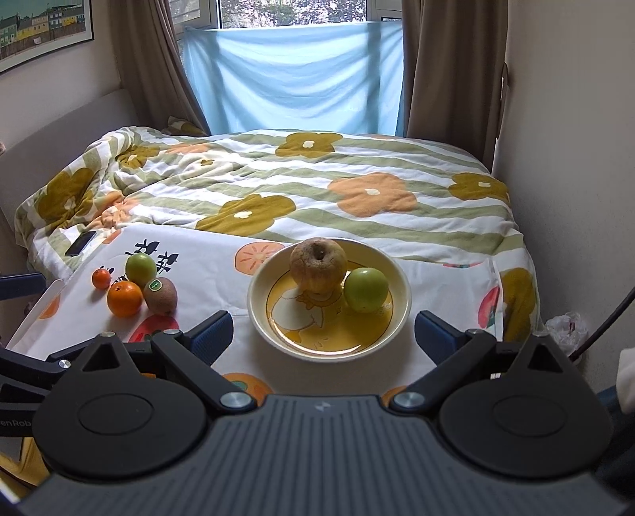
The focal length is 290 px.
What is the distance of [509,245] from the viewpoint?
67.5 cm

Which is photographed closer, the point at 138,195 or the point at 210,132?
the point at 138,195

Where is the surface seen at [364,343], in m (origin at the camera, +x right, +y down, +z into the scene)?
(0.050, 0.114, 0.324)

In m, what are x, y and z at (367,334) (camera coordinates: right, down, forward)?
(0.055, 0.107, 0.334)

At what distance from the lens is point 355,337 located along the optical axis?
33.3 centimetres

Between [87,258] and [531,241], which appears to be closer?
[87,258]

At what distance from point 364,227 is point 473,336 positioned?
0.732 m

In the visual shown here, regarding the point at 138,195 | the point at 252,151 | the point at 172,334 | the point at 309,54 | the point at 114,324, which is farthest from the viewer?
the point at 309,54

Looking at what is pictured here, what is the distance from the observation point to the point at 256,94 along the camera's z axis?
1548 millimetres

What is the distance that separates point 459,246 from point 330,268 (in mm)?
504

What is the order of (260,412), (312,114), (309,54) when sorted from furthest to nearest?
1. (312,114)
2. (309,54)
3. (260,412)

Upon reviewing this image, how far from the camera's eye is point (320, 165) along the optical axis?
3.617 feet

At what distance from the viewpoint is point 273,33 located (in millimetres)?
1309

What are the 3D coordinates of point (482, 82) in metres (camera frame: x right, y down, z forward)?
(0.776, -0.773, 1.110)

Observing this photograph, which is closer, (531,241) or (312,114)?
(531,241)

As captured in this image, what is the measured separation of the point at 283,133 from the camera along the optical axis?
134.2cm

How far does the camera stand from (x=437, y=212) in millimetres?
846

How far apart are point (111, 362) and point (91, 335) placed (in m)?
0.395

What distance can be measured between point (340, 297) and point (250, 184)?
0.767 metres

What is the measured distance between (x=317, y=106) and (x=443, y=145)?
0.730 meters

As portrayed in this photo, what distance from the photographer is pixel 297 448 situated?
4.3 centimetres

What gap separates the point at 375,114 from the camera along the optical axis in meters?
1.526

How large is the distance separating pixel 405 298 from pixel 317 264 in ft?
0.371
